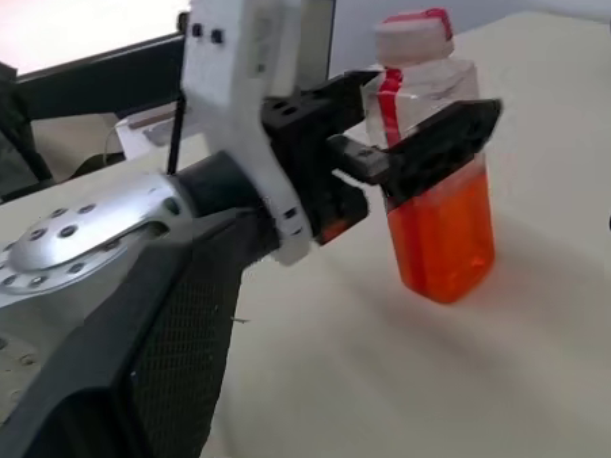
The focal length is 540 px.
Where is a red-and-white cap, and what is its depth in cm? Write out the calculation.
Pixel: (409, 38)
Edges: (376, 44), (451, 31)
Span in pixels = √((451 - 376)² + (44 - 31)²) = 76 px
True span ≈ 3.8 cm
Distance from the camera = focal length × true span / span in pixels = 540 × 3.8 / 76 = 27.0 cm
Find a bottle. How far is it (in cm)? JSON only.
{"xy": [443, 228], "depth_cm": 28.9}
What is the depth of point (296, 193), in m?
0.227
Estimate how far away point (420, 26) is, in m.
0.261
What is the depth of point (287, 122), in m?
0.223
